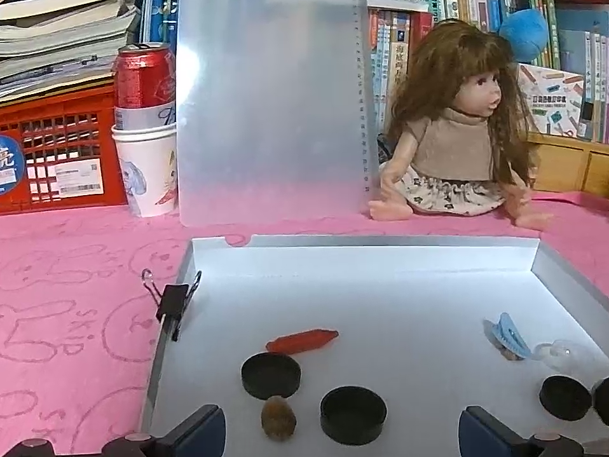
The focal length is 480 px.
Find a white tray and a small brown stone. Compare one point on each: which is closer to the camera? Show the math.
White tray: at (412, 306), depth ~ 34.4 cm
Small brown stone: at (278, 421), depth ~ 22.5 cm
Compare the depths: 22.5 < 34.4
Closer to the camera: small brown stone
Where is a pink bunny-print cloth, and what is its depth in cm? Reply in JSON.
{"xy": [21, 329], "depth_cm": 28.5}
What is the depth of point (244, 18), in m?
0.452
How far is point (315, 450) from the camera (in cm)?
22.6
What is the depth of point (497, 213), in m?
0.552
